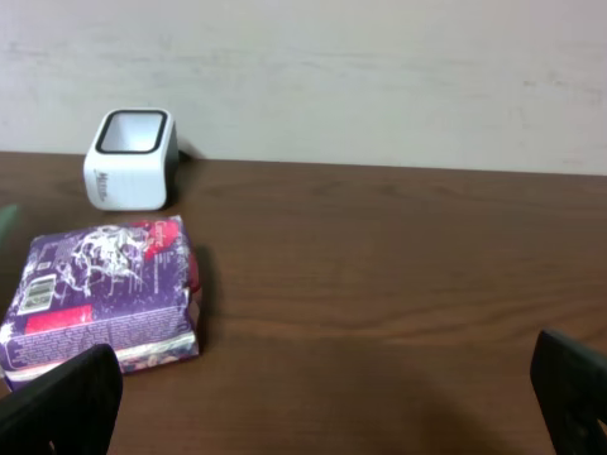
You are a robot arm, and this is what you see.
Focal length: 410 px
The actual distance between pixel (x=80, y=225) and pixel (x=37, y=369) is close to 9.0 in.
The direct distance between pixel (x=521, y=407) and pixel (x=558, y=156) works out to 18.0 in.
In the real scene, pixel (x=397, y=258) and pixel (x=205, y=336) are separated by 7.9 in, point to point.
